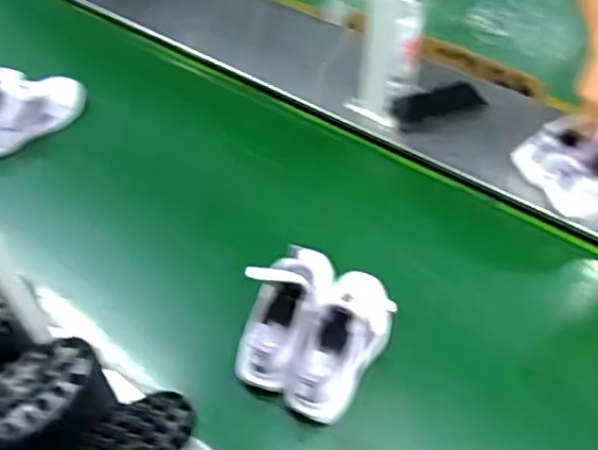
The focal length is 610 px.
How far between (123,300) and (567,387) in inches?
32.78

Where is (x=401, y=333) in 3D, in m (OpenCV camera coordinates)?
(0.203, 0.216, 1.211)

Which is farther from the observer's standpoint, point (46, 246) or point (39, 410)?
point (46, 246)

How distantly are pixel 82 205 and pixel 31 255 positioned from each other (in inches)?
5.13

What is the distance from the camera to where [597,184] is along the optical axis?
89.8cm

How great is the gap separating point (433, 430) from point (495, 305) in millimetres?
270

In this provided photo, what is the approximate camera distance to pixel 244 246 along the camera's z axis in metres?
1.245

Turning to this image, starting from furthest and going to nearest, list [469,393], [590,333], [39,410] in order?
[469,393]
[590,333]
[39,410]

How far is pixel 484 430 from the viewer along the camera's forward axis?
111.5cm

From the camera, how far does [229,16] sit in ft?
4.719

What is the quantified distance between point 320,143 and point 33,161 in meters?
0.539

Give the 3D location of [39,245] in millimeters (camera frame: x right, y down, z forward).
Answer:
(-485, 39, 1143)

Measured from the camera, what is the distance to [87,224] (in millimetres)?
1172

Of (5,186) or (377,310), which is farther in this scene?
(5,186)

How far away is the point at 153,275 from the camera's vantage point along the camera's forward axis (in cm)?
122.2

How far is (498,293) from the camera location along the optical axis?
3.670 ft

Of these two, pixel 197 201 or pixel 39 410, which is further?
pixel 197 201

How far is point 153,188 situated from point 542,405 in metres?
0.816

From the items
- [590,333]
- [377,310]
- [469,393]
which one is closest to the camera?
[377,310]

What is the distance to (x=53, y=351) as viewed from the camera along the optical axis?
1.820ft

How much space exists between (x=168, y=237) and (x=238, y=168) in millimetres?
197

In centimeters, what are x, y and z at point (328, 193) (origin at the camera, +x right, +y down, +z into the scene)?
(5.9, -6.3, 123.4)

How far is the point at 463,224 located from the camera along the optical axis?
3.789 ft
